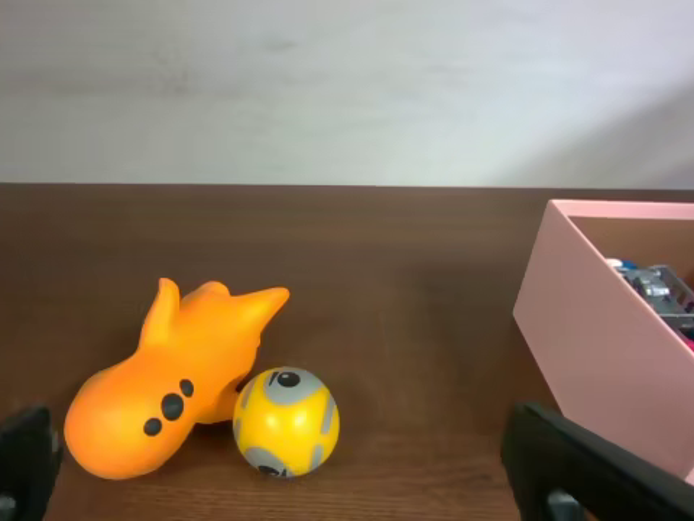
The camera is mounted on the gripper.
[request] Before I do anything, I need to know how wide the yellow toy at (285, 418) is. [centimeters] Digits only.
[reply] 5.7
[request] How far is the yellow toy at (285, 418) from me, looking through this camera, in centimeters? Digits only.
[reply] 24.0
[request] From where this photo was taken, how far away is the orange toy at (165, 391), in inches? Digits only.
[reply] 9.6
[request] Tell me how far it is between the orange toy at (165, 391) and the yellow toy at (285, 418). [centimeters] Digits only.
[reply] 6.4
